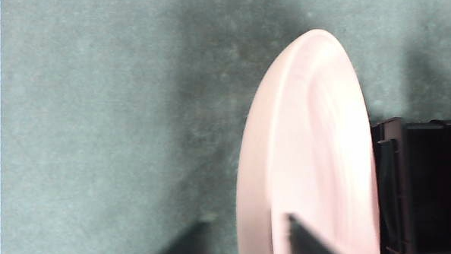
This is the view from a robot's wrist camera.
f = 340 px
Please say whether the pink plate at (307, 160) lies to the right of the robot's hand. Yep
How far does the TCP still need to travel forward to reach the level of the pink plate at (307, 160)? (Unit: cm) The approach-axis offset between the TCP and the pink plate at (307, 160) is 9.3 cm.
